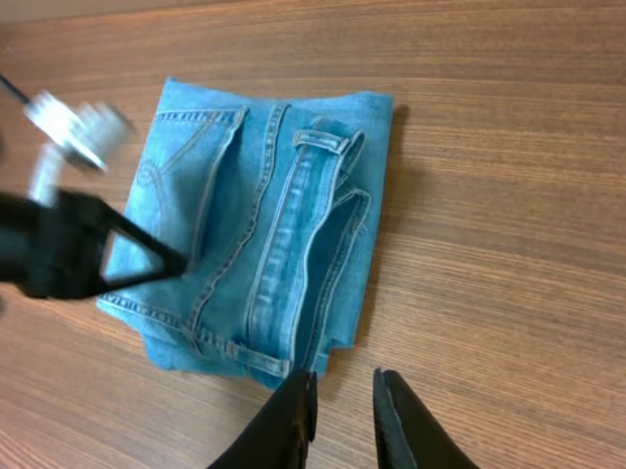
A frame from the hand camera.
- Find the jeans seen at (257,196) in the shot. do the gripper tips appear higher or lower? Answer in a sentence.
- In the shot, the gripper tips appear lower than the jeans seen at (257,196).
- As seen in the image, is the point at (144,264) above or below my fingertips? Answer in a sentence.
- In the image, the point at (144,264) is above the fingertips.
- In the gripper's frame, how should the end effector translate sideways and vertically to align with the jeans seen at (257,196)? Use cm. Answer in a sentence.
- The alignment correction needed for the jeans seen at (257,196) in the gripper's frame is 7.4 cm to the left and 4.7 cm down.
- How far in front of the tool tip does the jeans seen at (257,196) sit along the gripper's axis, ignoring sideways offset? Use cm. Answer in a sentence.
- Along the tool axis, the jeans seen at (257,196) sits beyond the tool tip by 26.0 cm.
